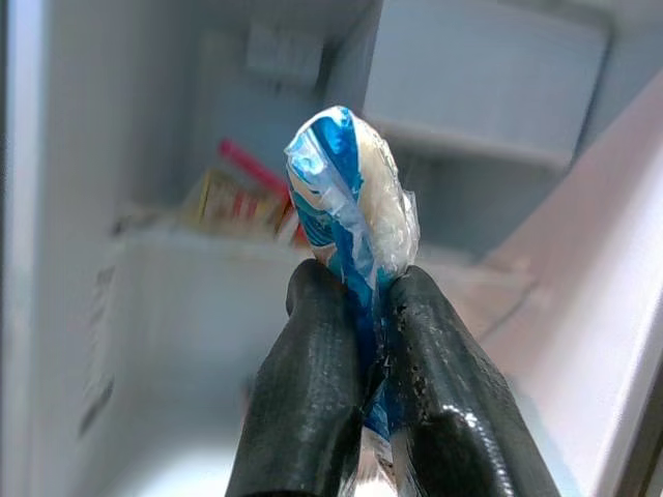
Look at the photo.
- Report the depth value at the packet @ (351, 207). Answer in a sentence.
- From where the picture was taken, the packet @ (351, 207) is about 3.0 in away.
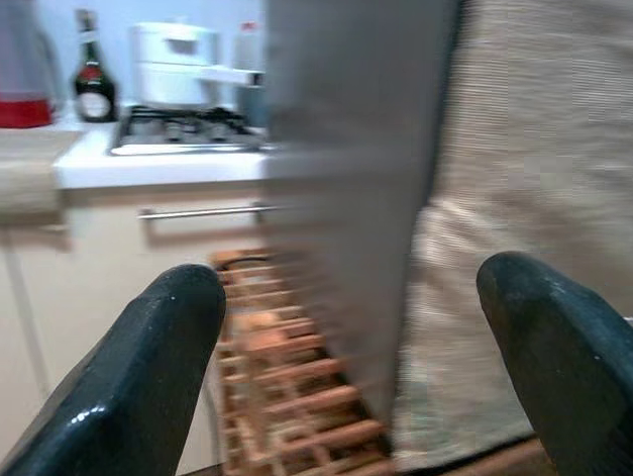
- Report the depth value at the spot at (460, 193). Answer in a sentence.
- From where the picture was taken, the spot at (460, 193) is about 9.8 in away.
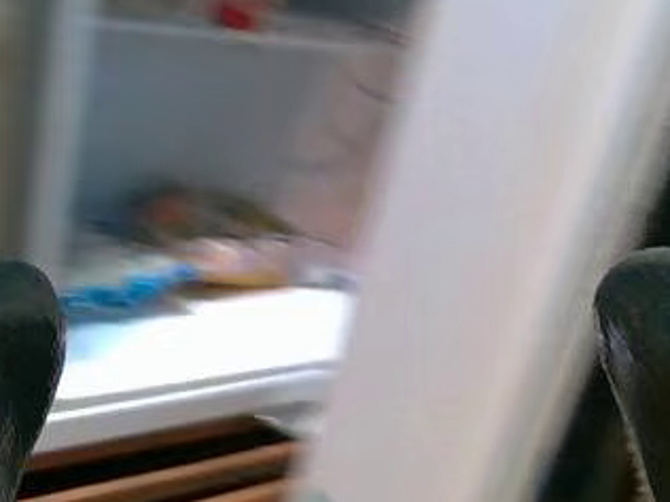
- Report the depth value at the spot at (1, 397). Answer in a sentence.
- From where the picture was taken, the spot at (1, 397) is about 3.1 in away.
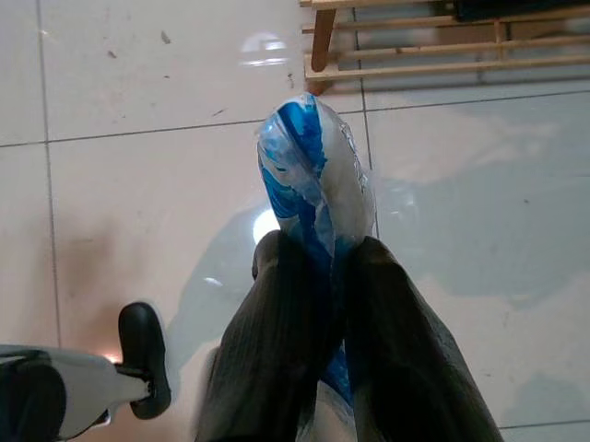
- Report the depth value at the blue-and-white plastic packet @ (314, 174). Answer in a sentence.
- From where the picture was taken, the blue-and-white plastic packet @ (314, 174) is about 2.8 in away.
